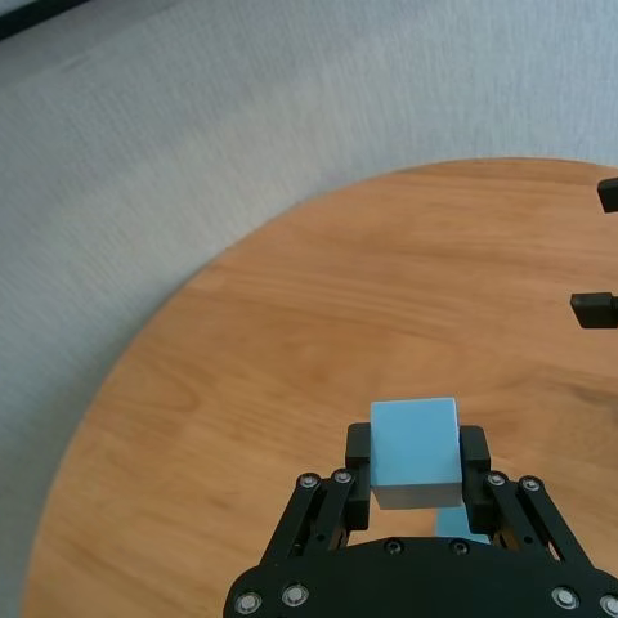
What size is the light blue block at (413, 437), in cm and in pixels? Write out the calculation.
Physical span ≈ 3.6 cm
Edge pixels: (412, 399), (417, 507)
Apparent span = √((417 - 412)² + (507 - 399)²) = 108 px
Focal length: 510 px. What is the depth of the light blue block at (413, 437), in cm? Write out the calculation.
Depth = focal length × physical span / apparent span = 510 × 3.6 / 108 = 17.0 cm
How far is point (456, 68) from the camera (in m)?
0.578
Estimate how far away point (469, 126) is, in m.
0.637
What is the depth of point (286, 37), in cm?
44.6
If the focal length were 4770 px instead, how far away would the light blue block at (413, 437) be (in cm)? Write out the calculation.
Depth = focal length × physical span / apparent span = 4770 × 3.6 / 108 = 159.0 cm
